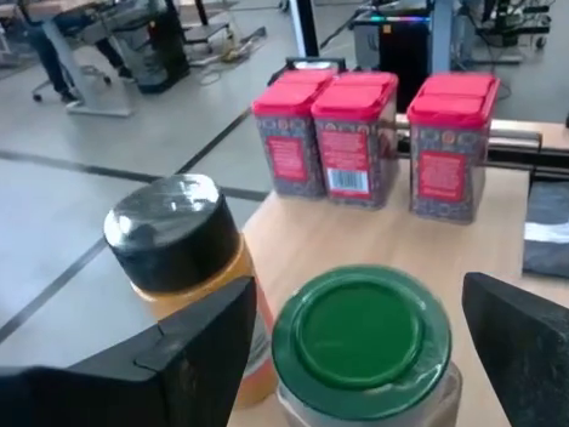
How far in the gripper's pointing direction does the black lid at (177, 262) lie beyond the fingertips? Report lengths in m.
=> 0.027 metres.
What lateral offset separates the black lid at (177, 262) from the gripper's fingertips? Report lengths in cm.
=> Left by 6.2 centimetres.
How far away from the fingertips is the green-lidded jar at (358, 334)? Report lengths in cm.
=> 1.7 centimetres.
